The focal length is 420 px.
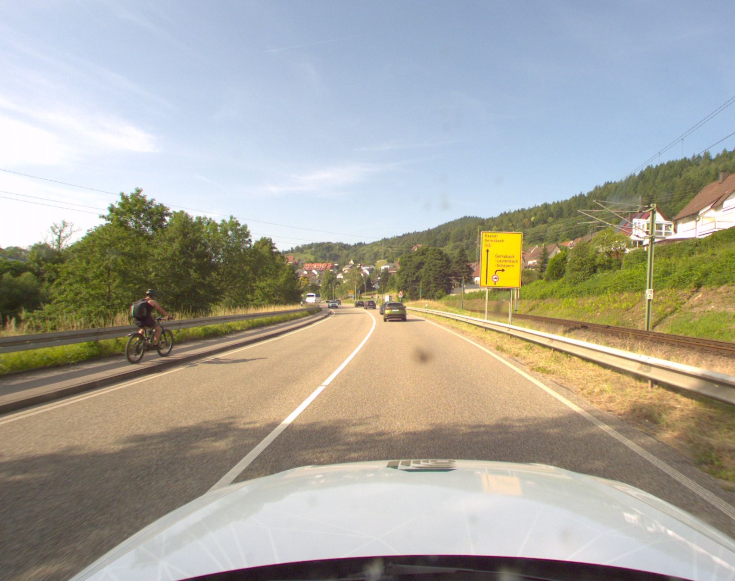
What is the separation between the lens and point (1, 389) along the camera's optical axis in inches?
306

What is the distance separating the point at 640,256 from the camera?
134ft

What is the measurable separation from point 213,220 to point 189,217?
3134 mm

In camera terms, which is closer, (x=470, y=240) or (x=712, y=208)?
(x=470, y=240)

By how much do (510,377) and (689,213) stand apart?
56079mm

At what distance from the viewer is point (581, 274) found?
5010cm

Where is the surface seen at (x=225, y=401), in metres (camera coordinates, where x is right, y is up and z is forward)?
(-2.21, -1.74, 6.93)

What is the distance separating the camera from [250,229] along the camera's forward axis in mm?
51139

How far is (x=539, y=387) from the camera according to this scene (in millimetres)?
6940

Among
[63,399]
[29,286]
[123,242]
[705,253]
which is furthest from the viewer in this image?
[29,286]

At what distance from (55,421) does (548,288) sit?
6297 centimetres

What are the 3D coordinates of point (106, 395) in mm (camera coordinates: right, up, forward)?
(-4456, -1818, 7817)

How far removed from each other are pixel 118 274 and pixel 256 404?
105 ft

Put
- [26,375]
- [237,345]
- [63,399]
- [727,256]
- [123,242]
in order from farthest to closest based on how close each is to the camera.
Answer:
[123,242]
[727,256]
[237,345]
[26,375]
[63,399]

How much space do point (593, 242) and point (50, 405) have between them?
52771 mm

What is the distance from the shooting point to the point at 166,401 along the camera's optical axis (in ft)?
23.2

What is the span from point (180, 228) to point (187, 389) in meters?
35.6

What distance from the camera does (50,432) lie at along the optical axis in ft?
18.5

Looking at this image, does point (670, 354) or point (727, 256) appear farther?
point (727, 256)

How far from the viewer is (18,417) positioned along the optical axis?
654cm

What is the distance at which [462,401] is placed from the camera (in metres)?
6.14

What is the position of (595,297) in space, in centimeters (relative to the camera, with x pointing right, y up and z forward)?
(2538, -70, 4351)

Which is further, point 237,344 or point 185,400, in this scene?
point 237,344
